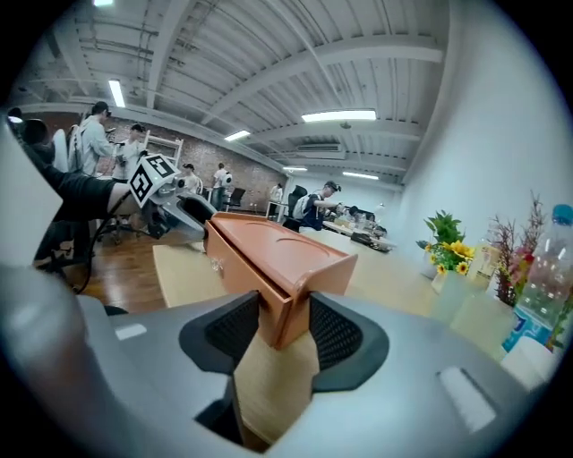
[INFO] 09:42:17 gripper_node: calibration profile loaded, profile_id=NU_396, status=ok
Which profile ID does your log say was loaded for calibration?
The log says the calibration profile ID is NU_396.
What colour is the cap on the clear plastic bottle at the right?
The bottle's cap is blue.
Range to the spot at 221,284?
0.18 m
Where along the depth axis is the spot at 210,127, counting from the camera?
3.72 m
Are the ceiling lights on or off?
The ceiling lights are on.
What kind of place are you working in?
A large indoor workshop or office
